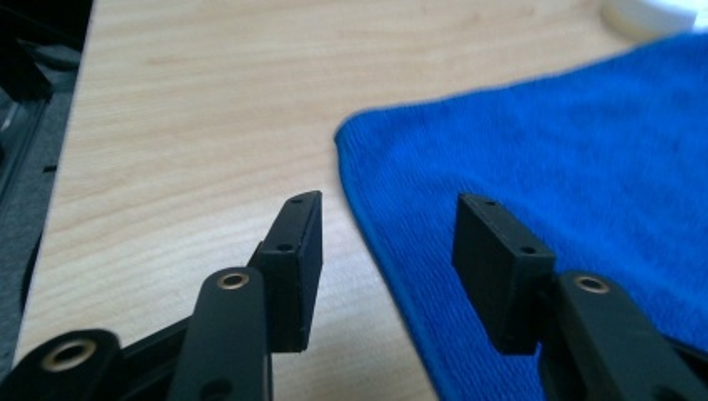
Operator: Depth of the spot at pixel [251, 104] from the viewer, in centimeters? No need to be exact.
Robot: 19 cm.
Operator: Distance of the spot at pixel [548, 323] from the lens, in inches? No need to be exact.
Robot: 3 in.
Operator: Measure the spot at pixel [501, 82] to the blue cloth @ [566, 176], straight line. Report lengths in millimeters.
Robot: 70 mm.
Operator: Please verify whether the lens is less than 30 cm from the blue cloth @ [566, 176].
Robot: Yes.
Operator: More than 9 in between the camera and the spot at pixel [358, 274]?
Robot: No.
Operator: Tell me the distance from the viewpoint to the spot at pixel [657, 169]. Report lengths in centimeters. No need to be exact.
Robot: 16 cm.
